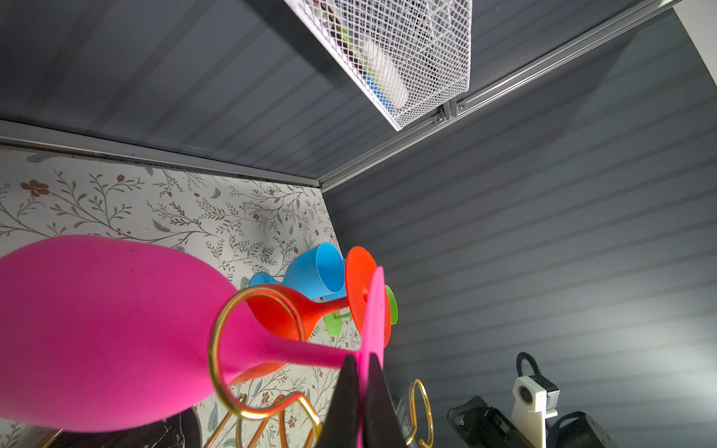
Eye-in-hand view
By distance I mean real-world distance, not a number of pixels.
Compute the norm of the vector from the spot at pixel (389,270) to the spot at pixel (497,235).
about 33.3 centimetres
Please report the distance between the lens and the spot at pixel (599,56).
about 59.5 centimetres
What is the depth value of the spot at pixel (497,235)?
about 69.4 centimetres
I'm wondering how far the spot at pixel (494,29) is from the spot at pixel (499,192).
about 36.8 centimetres
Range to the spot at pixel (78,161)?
about 31.3 centimetres
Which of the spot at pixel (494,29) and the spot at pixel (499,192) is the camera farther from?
the spot at pixel (499,192)
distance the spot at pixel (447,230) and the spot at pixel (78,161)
about 75.6 centimetres
